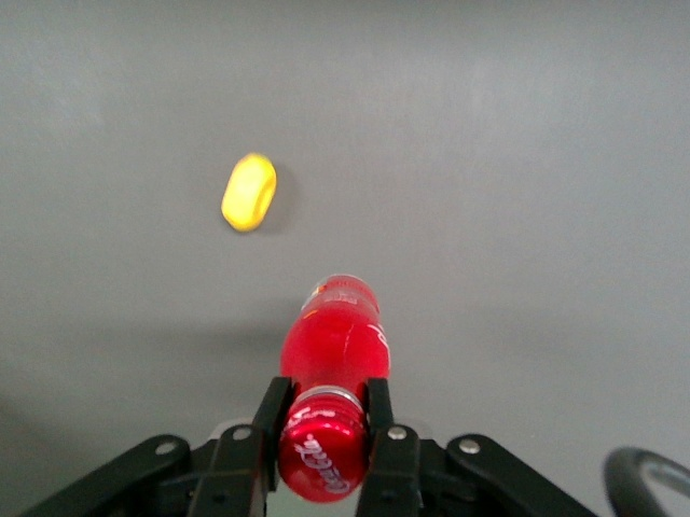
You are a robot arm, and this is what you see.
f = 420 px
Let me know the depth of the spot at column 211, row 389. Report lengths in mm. 516 mm
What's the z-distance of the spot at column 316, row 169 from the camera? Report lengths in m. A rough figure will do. 0.48 m
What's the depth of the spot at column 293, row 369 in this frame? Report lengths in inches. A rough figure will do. 6 in
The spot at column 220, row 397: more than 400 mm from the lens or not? Yep
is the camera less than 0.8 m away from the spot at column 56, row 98 Yep
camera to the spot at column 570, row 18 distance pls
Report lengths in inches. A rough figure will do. 18 in
